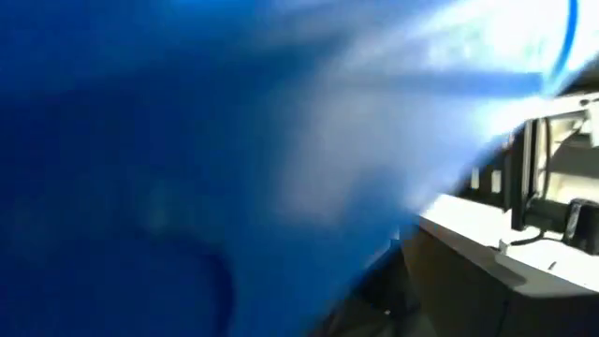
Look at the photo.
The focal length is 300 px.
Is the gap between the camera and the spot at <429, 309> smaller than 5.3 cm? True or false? false
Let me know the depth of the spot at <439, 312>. 8.1 cm
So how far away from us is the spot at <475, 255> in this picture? 7.1 cm
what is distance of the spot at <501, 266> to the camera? 6.5 cm
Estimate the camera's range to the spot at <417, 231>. 9.2 cm
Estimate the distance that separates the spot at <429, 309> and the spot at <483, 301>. 2.5 cm
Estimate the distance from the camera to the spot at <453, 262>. 7.4 cm
